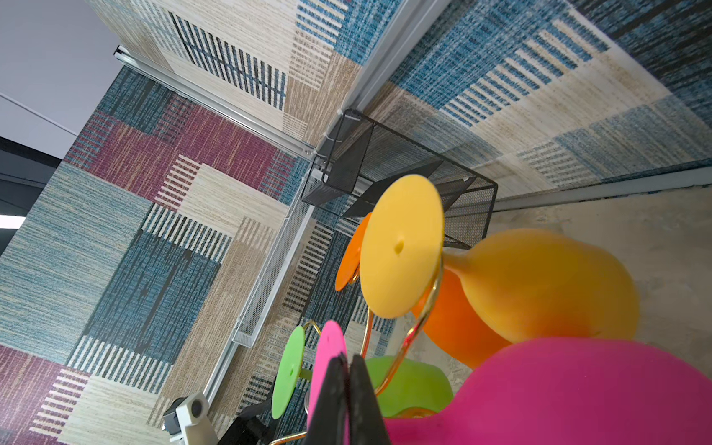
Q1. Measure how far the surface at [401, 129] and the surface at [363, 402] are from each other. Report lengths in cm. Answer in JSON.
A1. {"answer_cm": 53.4}

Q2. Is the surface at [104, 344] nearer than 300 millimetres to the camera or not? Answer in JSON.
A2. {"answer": false}

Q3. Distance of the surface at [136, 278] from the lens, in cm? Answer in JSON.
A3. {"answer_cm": 68.8}

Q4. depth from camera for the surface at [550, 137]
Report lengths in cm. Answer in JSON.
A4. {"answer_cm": 41.9}

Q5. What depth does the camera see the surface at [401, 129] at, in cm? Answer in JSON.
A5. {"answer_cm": 55.5}

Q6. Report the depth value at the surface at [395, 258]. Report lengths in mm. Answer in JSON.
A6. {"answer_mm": 162}

